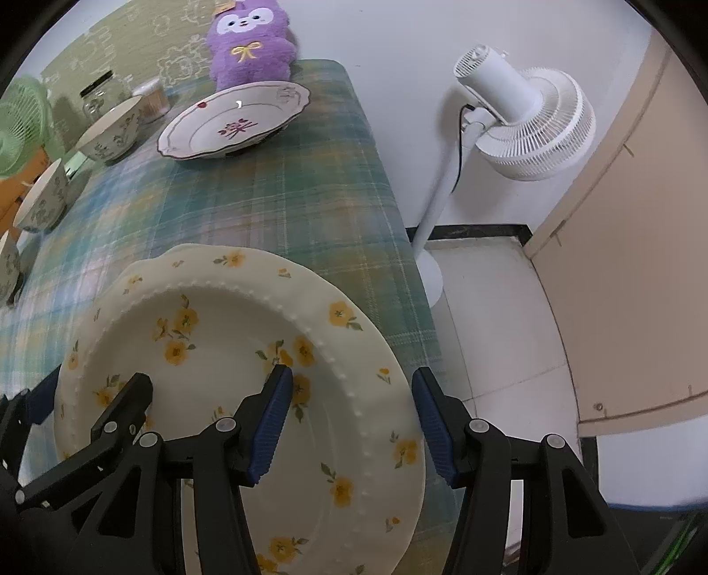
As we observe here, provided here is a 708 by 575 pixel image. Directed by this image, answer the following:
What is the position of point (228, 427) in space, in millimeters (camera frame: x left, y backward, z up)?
(38, -72, -38)

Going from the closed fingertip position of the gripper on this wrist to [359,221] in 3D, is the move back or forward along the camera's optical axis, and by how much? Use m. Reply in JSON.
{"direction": "forward", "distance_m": 0.062}

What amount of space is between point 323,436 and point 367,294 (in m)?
0.090

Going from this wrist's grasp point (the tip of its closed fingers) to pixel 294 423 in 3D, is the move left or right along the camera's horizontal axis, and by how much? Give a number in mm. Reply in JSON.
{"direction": "left", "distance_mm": 28}

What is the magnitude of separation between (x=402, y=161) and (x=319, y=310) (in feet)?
2.272

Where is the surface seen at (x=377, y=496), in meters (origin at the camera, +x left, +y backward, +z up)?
(-0.010, -0.084, -0.073)

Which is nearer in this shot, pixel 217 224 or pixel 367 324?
pixel 367 324

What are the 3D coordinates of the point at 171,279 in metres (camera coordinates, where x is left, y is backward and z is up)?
(0.095, -0.121, 0.012)

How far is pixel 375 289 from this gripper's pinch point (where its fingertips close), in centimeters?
6.2

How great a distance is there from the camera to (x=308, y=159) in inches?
8.74

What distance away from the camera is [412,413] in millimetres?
100

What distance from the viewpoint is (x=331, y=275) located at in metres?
0.173

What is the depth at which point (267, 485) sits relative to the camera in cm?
10.4

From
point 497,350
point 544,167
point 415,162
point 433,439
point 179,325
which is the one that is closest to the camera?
point 433,439

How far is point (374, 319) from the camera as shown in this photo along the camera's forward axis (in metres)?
0.162

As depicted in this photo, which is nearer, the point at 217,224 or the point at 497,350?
the point at 217,224

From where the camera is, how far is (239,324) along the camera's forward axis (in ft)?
0.415

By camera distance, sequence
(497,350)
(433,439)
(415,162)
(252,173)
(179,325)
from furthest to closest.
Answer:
(497,350)
(415,162)
(252,173)
(179,325)
(433,439)

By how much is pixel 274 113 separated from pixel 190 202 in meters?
0.150

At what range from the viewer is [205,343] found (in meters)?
0.128

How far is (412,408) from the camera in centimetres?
10.1

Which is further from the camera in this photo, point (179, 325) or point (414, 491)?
point (179, 325)

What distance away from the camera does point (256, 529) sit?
9.2 cm

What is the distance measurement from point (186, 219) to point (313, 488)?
0.218 metres

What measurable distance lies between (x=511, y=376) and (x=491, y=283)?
0.380 meters

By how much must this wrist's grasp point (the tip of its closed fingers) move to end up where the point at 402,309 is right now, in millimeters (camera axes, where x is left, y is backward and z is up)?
(-30, -35, 33)

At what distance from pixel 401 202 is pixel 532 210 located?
61.8 cm
